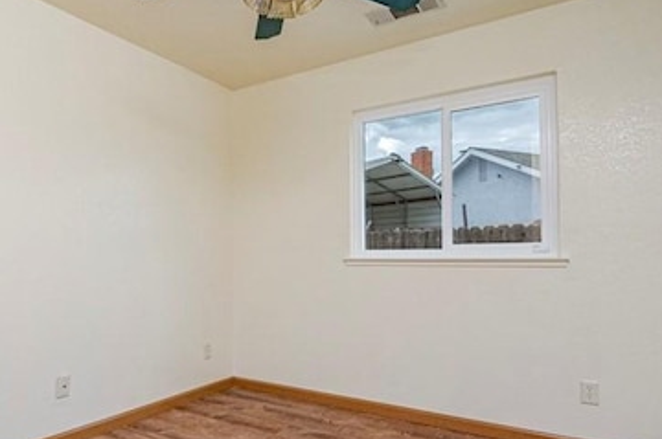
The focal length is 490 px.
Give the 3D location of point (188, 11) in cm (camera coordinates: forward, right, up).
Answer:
(273, -81, 115)

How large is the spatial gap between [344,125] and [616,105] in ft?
4.98

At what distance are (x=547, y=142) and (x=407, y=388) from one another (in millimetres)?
1663

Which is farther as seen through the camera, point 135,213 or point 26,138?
point 135,213

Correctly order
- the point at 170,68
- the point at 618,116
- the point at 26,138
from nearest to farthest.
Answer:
the point at 26,138 → the point at 618,116 → the point at 170,68

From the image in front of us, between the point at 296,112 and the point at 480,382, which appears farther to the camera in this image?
the point at 296,112

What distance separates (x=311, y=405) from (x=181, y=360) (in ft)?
3.22

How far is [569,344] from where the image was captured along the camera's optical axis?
290 centimetres

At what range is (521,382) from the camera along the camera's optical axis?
117 inches

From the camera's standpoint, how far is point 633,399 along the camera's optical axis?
2.76 m

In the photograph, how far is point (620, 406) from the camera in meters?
2.78

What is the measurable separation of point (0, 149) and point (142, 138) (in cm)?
100

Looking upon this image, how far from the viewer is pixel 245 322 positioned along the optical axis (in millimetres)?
3868

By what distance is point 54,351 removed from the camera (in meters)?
2.41

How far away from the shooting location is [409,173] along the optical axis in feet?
11.5

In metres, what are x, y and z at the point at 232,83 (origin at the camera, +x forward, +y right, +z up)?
(3.91, -0.80, 1.07)

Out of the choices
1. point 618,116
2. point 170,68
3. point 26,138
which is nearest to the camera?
point 26,138

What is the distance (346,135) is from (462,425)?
200 cm

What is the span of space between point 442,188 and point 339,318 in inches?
43.3

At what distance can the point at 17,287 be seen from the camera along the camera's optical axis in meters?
2.25

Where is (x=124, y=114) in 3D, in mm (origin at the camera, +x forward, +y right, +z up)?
(2991, -1321, 666)

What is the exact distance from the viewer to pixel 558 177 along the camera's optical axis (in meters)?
3.00

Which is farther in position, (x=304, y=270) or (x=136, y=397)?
(x=304, y=270)
